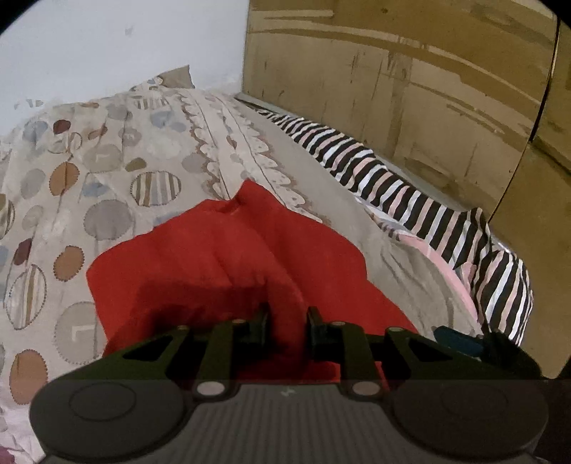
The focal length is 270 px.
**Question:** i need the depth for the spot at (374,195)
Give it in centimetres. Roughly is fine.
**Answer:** 50 cm

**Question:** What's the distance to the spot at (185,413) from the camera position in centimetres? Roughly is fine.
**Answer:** 5 cm

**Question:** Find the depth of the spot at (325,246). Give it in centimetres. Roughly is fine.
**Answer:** 25 cm

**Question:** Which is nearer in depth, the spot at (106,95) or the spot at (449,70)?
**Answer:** The spot at (449,70)

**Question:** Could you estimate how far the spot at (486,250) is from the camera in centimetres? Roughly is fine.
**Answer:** 35 cm

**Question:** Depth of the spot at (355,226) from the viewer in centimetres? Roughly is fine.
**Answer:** 36 cm

